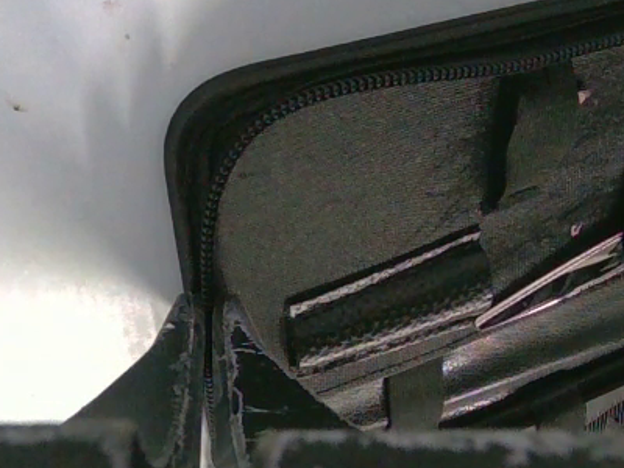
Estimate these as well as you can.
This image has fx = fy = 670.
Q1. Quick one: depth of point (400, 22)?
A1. 144 millimeters

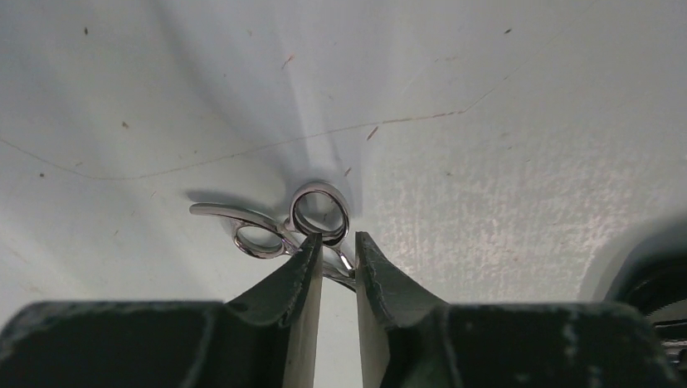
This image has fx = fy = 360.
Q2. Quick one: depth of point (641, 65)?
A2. 110 millimeters

